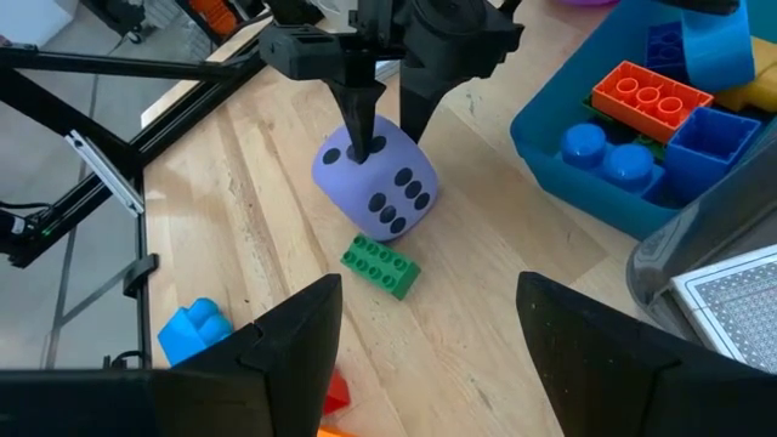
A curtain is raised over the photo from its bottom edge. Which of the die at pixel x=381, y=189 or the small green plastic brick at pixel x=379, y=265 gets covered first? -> the small green plastic brick
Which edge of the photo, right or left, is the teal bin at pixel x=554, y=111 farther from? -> left
